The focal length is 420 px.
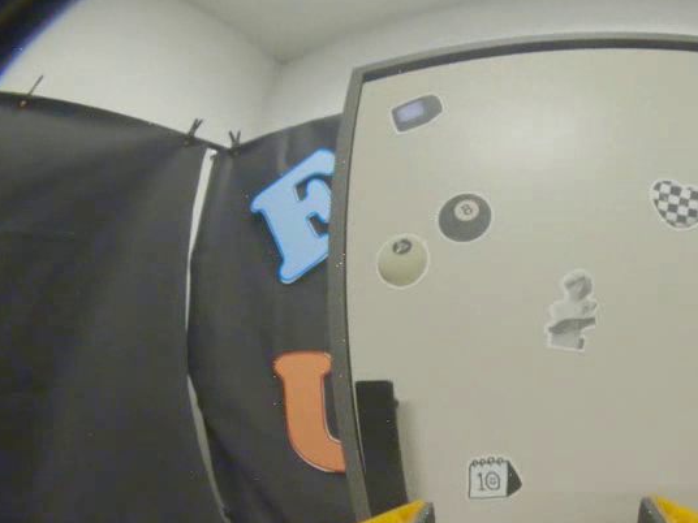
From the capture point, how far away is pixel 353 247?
1.319 ft

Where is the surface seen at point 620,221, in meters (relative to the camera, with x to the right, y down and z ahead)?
(0.211, -0.045, 0.286)

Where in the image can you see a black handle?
(379, 446)

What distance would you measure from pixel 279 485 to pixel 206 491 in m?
0.241

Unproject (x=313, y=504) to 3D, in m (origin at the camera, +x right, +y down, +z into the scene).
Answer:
(-0.157, 0.690, 0.929)

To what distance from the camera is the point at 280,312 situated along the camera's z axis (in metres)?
1.124

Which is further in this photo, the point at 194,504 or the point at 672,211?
the point at 194,504

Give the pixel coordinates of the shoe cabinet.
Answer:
(576, 375)

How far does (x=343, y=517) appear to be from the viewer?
88.4cm

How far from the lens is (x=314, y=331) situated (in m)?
1.062

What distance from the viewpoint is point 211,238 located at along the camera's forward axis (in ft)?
4.245

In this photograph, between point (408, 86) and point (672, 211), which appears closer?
point (672, 211)

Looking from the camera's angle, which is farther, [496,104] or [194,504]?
[194,504]

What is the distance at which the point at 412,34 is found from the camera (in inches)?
71.45

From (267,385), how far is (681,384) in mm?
1010

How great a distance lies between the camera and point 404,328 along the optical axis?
13.82 inches

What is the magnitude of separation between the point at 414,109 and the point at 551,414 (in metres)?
0.369

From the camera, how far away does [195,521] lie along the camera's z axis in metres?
0.912

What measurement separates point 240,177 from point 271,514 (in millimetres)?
1153
